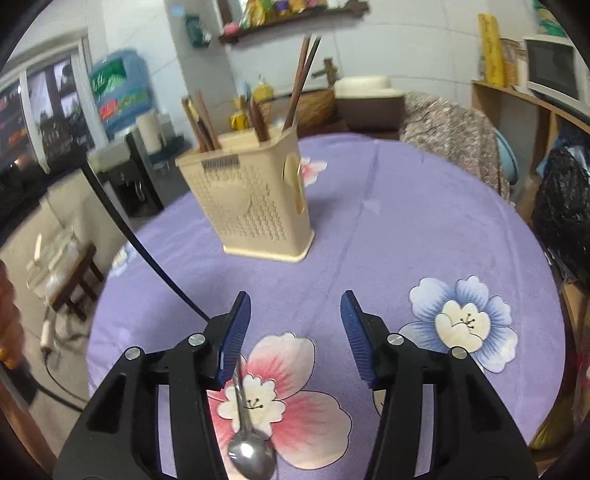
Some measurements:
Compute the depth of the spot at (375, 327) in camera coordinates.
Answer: The camera is 3.3 in from the spot at (375, 327).
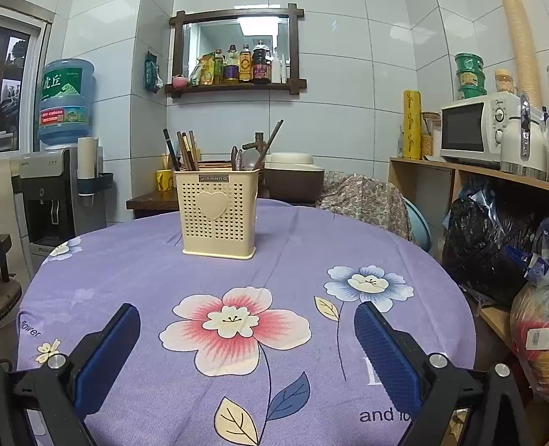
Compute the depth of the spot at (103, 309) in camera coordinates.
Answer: The camera is 11.0 in from the spot at (103, 309).
